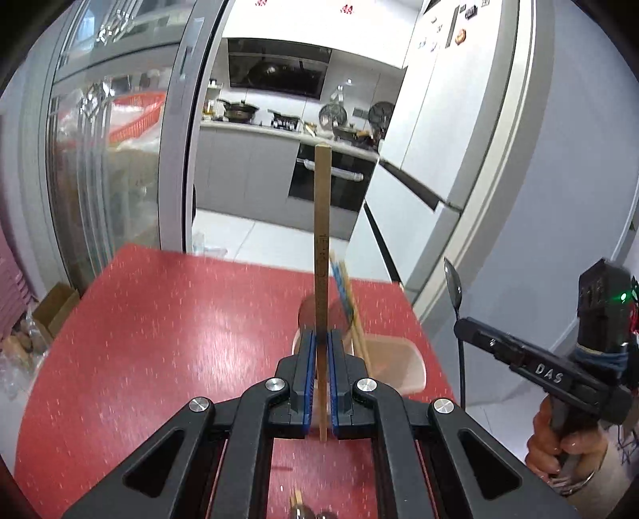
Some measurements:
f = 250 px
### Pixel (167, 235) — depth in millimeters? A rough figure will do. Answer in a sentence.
Pixel (167, 235) sits about 526 millimetres away.

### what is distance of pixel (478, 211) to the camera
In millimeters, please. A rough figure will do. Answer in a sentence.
The depth is 427 millimetres.

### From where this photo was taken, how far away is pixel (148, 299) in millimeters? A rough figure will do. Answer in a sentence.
I'd estimate 419 millimetres.

